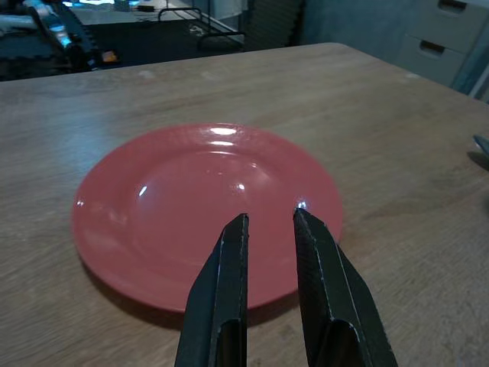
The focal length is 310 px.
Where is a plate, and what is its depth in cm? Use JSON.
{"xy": [155, 204], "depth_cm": 25.5}
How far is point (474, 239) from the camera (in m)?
0.26
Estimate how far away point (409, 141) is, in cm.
39.6
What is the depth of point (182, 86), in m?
0.45
